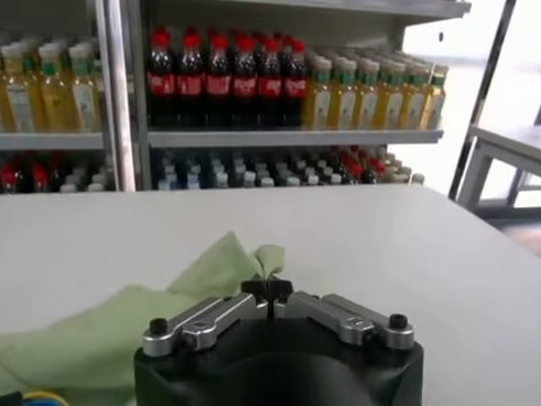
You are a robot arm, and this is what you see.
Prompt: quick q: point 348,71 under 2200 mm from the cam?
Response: yes

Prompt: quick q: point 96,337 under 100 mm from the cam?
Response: no

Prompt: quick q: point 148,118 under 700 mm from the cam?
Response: no

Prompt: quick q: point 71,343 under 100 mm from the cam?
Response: no

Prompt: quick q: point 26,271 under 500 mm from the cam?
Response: yes

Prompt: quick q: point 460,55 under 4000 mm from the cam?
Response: yes

